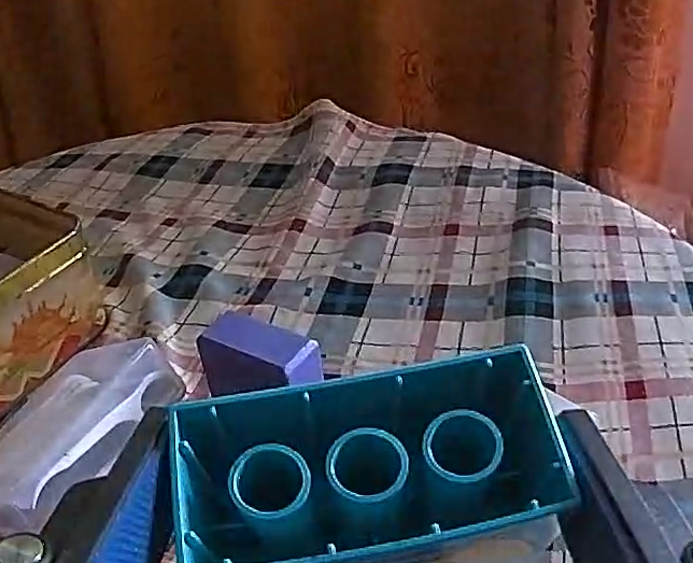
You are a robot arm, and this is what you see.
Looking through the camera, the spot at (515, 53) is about sixty-one centimetres away.
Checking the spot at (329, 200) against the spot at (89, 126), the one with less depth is the spot at (329, 200).
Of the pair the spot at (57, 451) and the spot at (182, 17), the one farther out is the spot at (182, 17).
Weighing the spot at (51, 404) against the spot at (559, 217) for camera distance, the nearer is the spot at (51, 404).
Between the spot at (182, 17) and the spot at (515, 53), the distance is thirty-six centimetres.
